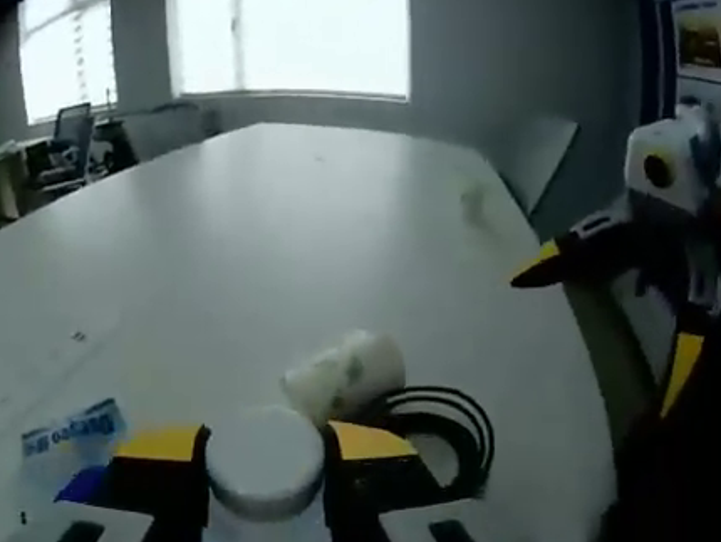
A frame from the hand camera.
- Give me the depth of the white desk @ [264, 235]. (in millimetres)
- Looks like 582 millimetres.
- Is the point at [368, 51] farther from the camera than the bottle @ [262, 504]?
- yes
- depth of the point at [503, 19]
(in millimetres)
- Its depth is about 1610 millimetres.
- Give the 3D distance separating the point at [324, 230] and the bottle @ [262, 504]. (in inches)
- They're about 21.7 inches apart.
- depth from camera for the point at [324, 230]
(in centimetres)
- Roughly 60.7 centimetres from the viewpoint.
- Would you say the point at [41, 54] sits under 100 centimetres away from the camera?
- no
